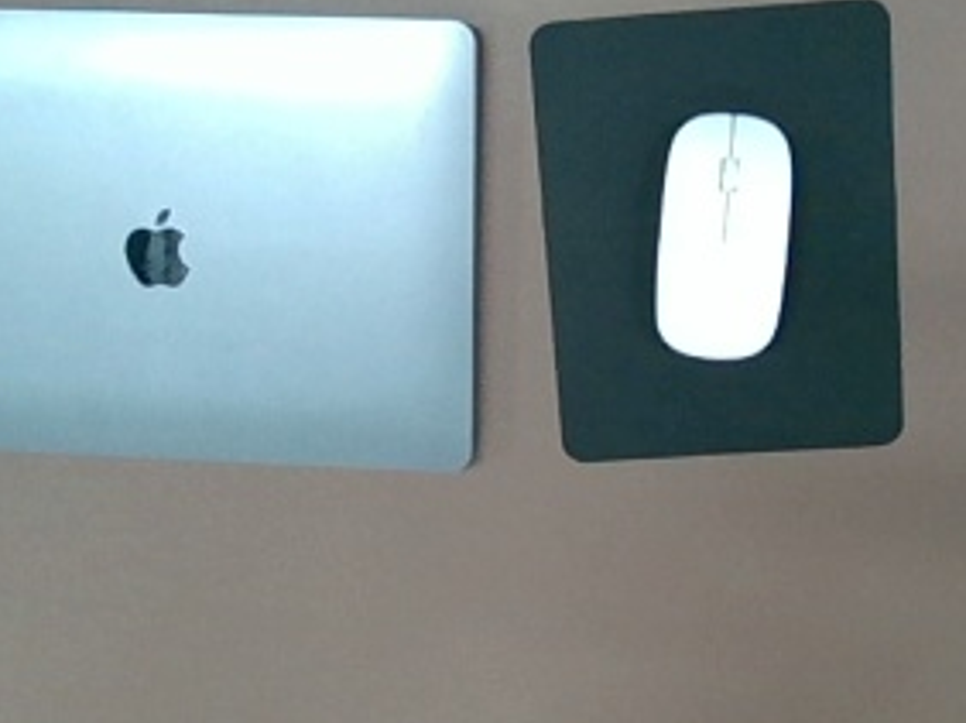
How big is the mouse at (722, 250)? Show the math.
True span ≈ 11.2 cm
Edge pixels: (715, 357), (733, 114)
Span in the image = √((733 - 715)² + (357 - 114)²) = 244 px
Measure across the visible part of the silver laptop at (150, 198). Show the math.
True span ≈ 21.0 cm
Edge pixels: (145, 455), (155, 17)
Span in the image = √((155 - 145)² + (455 - 17)²) = 438 px
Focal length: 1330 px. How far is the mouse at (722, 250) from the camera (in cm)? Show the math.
Distance = focal length · true span / span in the image = 1330 · 11.2 / 244 = 61.0 cm
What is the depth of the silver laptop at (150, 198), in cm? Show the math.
Distance = focal length · true span / span in the image = 1330 · 21.0 / 438 = 63.8 cm
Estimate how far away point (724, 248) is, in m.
0.606
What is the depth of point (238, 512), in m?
0.662
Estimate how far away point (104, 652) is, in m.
0.681
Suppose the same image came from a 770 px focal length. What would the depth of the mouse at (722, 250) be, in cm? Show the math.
Distance = focal length · true span / span in the image = 770 · 11.2 / 244 = 35.3 cm
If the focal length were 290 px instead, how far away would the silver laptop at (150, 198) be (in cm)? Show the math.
Distance = focal length · true span / span in the image = 290 · 21.0 / 438 = 13.9 cm
